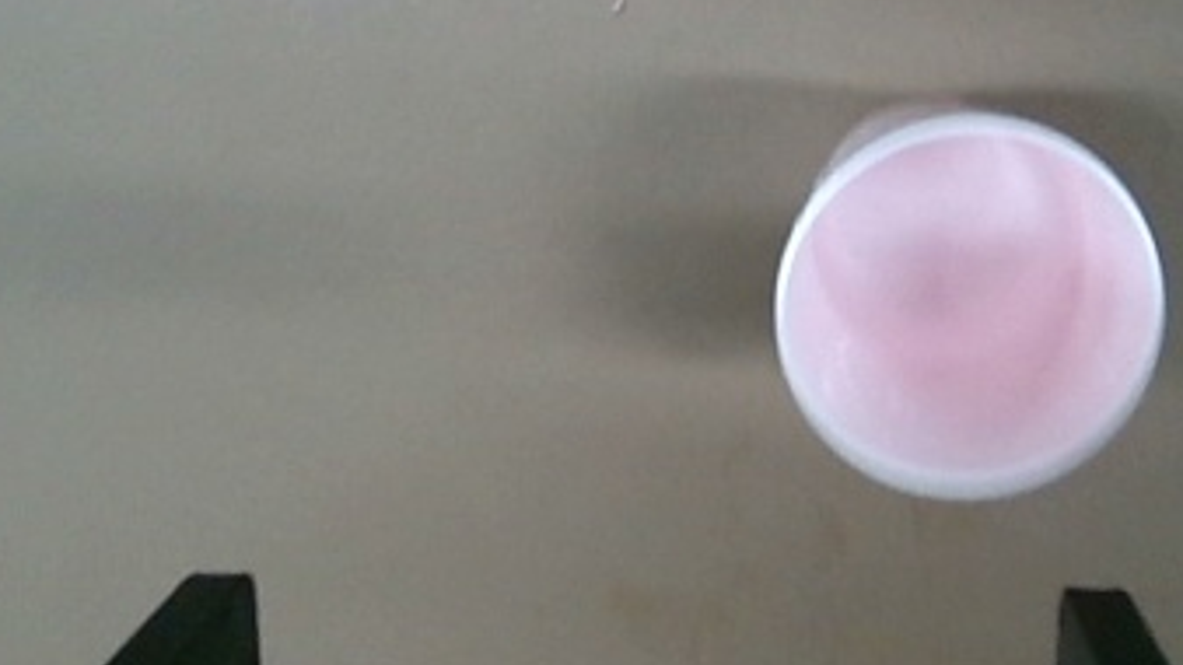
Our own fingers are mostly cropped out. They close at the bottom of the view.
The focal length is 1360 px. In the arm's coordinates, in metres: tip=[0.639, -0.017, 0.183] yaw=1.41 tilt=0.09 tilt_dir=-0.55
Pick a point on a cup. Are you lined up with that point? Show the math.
Cup: pixel (964, 302)
Spot straight below the gripper: (731, 262)
Gap right in the picture ≈ 0.059 m
Gap up in the picture ≈ -0.011 m
Picture right, in the arm's axes = (cos(yaw), sin(yaw)) = (cos(1.41), sin(1.41)) = (0.160, 0.987)
Picture up, in the arm's axes = (-sin(yaw), cos(yaw)) = (-0.987, 0.160)
Move = gap right × picture right + gap up × picture up = 0.059 × (0.160, 0.987) + (-0.011) × (-0.987, 0.160) = (0.020, 0.056) m
New position = tip + move = (0.639, -0.017) + (0.020, 0.056) = (0.659, 0.039) m
Length of the move = √(0.020² + 0.056²) = 0.059 m
Lined up (within 0.02 m)? 0.059 ≥ 0.02, so no
